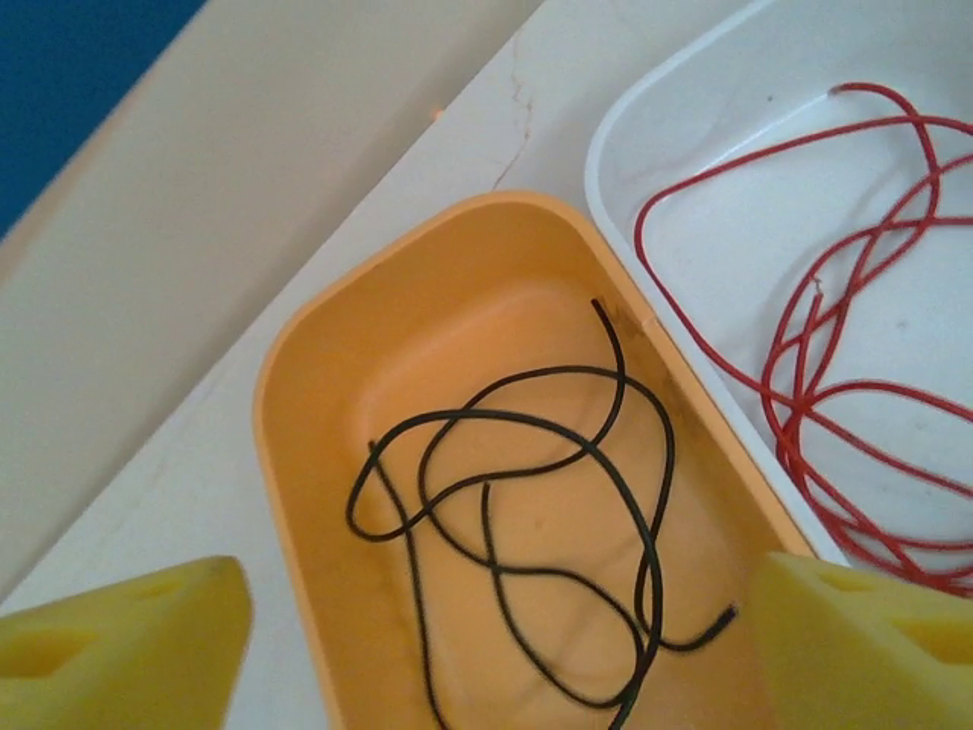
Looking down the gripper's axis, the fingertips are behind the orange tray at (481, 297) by 208 millimetres.
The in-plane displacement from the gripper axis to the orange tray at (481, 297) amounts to 6 millimetres to the left and 25 millimetres down.
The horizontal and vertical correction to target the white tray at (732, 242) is 106 millimetres to the right and 6 millimetres up.
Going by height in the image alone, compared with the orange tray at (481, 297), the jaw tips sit lower.
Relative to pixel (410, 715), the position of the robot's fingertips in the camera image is higher.
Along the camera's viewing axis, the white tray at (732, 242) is 265 millimetres out.
